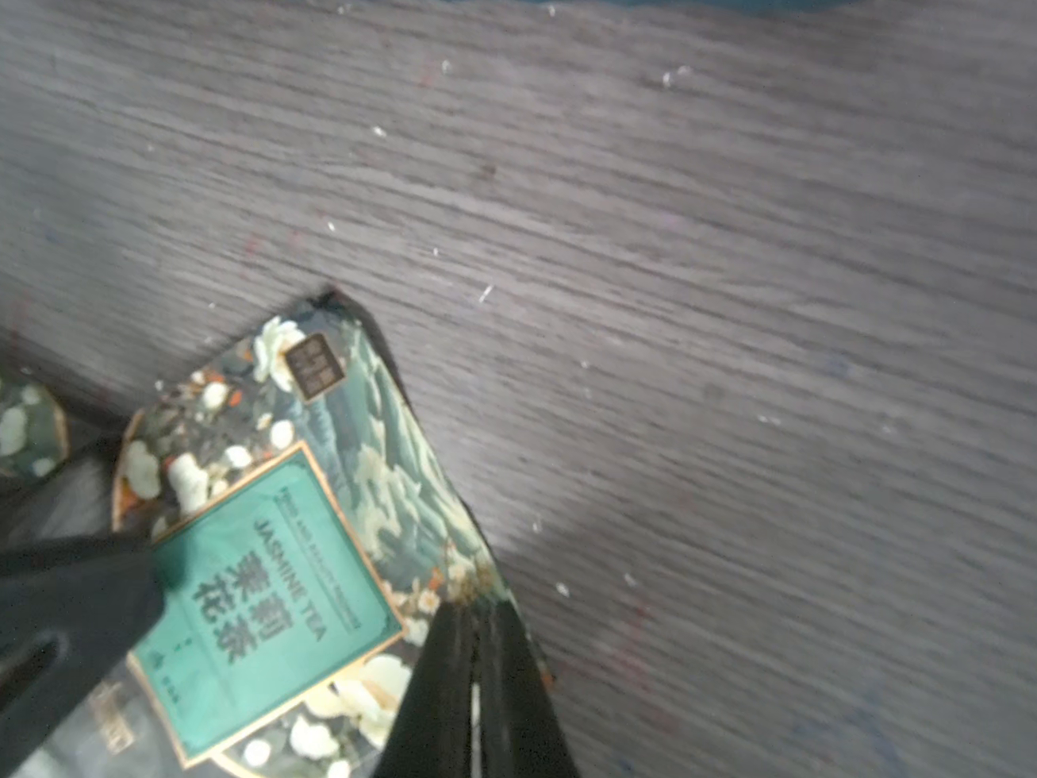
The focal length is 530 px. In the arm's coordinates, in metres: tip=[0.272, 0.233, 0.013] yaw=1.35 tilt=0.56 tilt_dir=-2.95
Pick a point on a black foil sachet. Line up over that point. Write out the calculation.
Black foil sachet: at (262, 586)
Going straight down, the gripper lands at: (495, 625)
Gap right in the picture ≈ -0.043 m
Gap up in the picture ≈ 0.005 m
Picture right, in the arm's axes = (cos(yaw), sin(yaw)) = (cos(1.35), sin(1.35)) = (0.219, 0.976)
Picture up, in the arm's axes = (-sin(yaw), cos(yaw)) = (-0.976, 0.219)
Move = gap right × picture right + gap up × picture up = -0.043 × (0.219, 0.976) + 0.005 × (-0.976, 0.219) = (-0.014, -0.041) m
Target = tip + move = (0.272, 0.233) + (-0.014, -0.041) = (0.258, 0.192) m
Length of the move = √((-0.014)² + (-0.041)²) = 0.043 m
Lined up already (within 0.02 m)? 0.043 ≥ 0.02, so no
